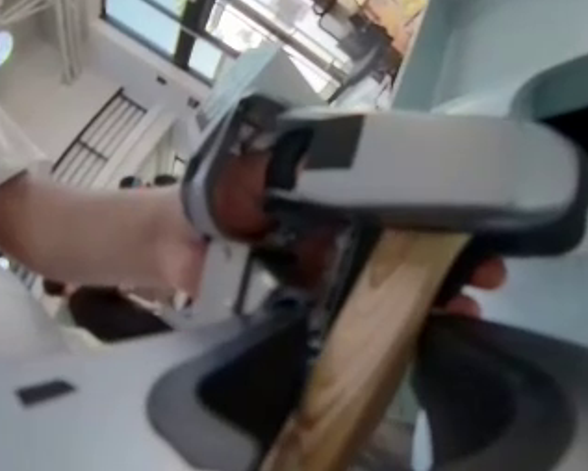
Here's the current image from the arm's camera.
So how far away from us is point <238, 28> in this picture (feet)?
The distance between the lens and point <238, 28> is 11.3 feet.
When you look at this photo, can you tell me which of the two, point <140, 110> or point <102, 177>, is positioned farther away from the camera that took it?
Of the pair point <140, 110> and point <102, 177>, the one farther out is point <140, 110>.
In the actual world, point <141, 154> is how far from point <410, 2> (feet)?
The vector from point <141, 154> to point <410, 2> has a length of 16.5 feet.
How much distance separates the camera from point <240, 49> (feet)?
The estimated depth of point <240, 49> from the camera is 12.4 feet.
Is it the case that point <141, 154> is closer to the camera than point <410, 2>?
No.
I'm checking: point <166, 158> further than 9 feet from the camera?
Yes.
